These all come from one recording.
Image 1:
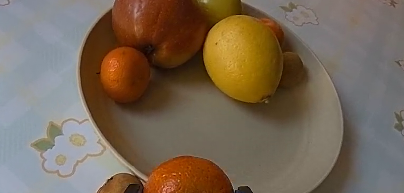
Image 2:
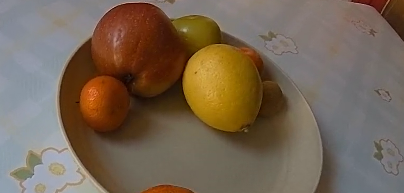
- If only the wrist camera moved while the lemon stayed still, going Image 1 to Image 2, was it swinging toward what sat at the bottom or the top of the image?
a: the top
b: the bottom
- a: the top
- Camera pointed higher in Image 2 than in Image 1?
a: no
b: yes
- b: yes
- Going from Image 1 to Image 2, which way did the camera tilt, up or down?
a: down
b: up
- b: up
